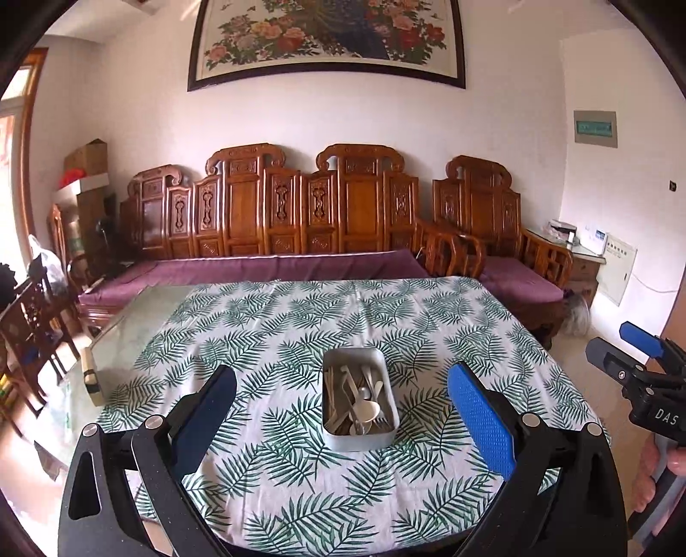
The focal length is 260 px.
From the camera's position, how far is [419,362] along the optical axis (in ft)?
1.865

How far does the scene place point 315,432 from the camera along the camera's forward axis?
16.07 inches

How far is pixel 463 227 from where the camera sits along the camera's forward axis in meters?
1.526

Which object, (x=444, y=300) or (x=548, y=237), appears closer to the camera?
(x=444, y=300)

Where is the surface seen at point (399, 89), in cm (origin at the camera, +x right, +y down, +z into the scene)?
(35.0, -124.1, 124.0)

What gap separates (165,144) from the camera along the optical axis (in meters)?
1.275

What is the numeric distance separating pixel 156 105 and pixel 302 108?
1087 mm

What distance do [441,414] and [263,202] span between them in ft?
4.672

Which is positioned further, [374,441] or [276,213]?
[276,213]

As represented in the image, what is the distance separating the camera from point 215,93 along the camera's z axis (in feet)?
3.856

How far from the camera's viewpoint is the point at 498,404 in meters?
0.080

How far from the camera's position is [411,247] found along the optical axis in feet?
5.082

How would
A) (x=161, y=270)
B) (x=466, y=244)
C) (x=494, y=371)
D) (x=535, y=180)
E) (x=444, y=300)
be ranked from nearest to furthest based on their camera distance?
(x=494, y=371) < (x=444, y=300) < (x=466, y=244) < (x=161, y=270) < (x=535, y=180)

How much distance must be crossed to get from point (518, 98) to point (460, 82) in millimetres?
523

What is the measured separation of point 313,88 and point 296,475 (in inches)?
69.00

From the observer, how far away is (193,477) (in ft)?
0.964

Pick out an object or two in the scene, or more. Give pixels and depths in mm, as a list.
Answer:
- table (274, 493): 297 mm
- metal tray (359, 401): 454 mm

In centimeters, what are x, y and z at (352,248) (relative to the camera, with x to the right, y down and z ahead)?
(5.6, -25.6, 154.1)
